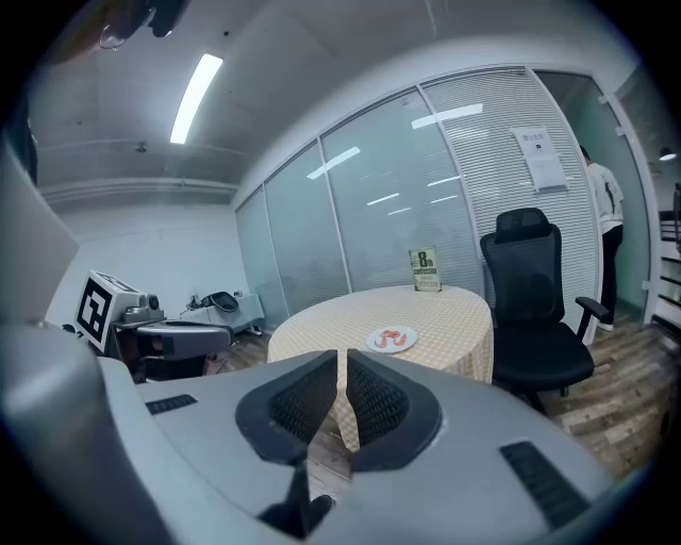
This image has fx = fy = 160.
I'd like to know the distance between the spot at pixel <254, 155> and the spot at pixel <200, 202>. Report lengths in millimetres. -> Approximately 1308 millimetres.
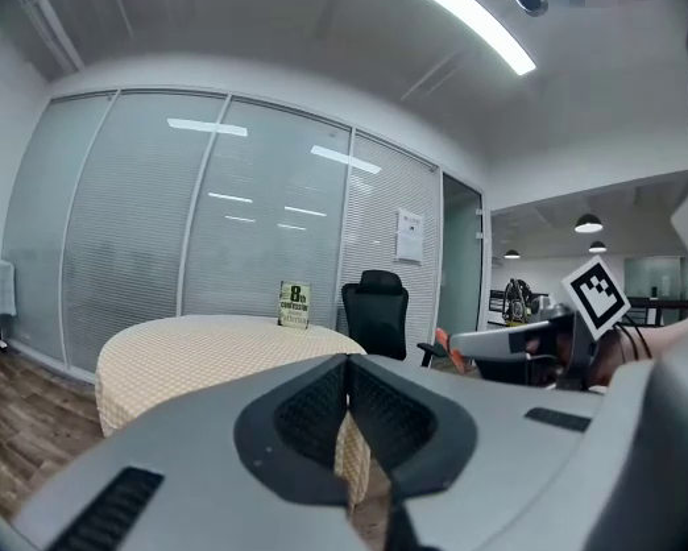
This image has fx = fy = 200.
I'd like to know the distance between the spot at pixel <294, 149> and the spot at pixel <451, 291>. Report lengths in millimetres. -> Approximately 2503 millimetres.
